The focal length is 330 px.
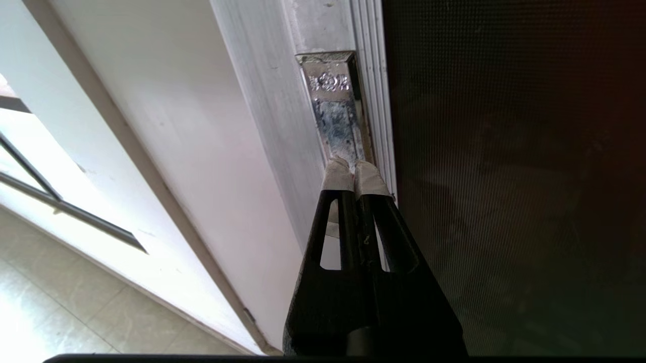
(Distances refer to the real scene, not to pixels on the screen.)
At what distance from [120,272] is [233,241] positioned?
1584 millimetres

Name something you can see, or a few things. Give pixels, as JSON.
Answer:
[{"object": "metal latch", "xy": [335, 113]}]

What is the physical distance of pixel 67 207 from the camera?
6.125ft

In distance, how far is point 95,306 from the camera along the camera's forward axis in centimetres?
198.3

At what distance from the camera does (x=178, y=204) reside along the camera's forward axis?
3.124 ft

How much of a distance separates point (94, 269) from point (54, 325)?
0.379 m

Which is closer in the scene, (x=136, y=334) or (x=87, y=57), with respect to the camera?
(x=87, y=57)

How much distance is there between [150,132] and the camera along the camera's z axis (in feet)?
2.507

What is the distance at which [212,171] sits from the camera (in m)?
0.721

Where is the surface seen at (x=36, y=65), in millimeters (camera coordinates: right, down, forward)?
(-692, -290, 768)

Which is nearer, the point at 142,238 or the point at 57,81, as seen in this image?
the point at 57,81

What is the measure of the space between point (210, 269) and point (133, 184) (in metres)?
0.369

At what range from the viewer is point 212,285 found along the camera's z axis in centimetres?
117.3

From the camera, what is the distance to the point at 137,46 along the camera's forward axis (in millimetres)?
580

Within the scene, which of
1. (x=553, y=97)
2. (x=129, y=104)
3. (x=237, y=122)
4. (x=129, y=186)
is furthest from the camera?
(x=129, y=186)

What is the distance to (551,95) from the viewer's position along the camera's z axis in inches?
11.70

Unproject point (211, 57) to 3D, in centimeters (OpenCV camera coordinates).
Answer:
(-17.4, -19.8, 49.8)

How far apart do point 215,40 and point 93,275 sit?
2.330m
